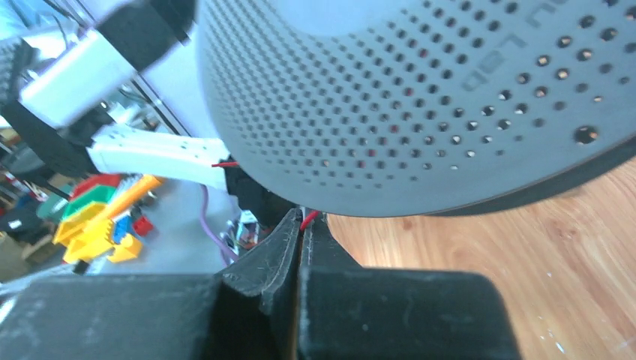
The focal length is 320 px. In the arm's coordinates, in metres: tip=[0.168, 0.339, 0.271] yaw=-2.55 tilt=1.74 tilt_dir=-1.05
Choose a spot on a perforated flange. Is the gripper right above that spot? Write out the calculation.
Perforated flange: at (414, 114)
Spot straight below the gripper: (301, 217)
Error right in the image: about 0.056 m
Error up in the image: about -0.031 m (as if seen from straight overhead; perspective puts the point's pixel above the landing spot)
Image right, in the arm's axes = (cos(yaw), sin(yaw)) = (cos(-2.55), sin(-2.55)) = (-0.830, -0.558)
Image up, in the arm's axes = (-sin(yaw), cos(yaw)) = (0.558, -0.830)
Move = error right * image right + error up * image up = 0.056 * (-0.830, -0.558) + (-0.031) * (0.558, -0.830) = (-0.064, -0.006) m
Goal = tip + move = (0.168, 0.339) + (-0.064, -0.006) = (0.104, 0.333) m
Length of the move = sqrt((-0.064)^2 + (-0.006)^2) = 0.064 m
Lined up (within 0.02 m)? 0.064 >= 0.02, so no
